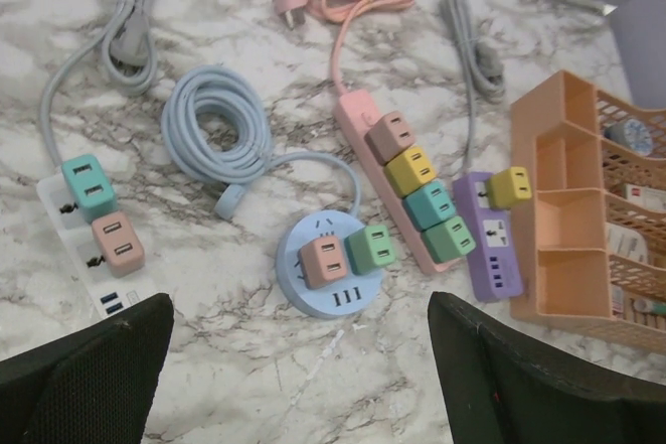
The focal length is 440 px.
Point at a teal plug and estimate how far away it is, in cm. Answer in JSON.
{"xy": [88, 183], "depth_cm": 32.3}
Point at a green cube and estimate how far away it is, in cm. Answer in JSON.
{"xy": [450, 242], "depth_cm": 45.3}
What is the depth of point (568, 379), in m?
0.075
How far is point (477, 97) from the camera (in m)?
0.624
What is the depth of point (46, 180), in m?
0.354
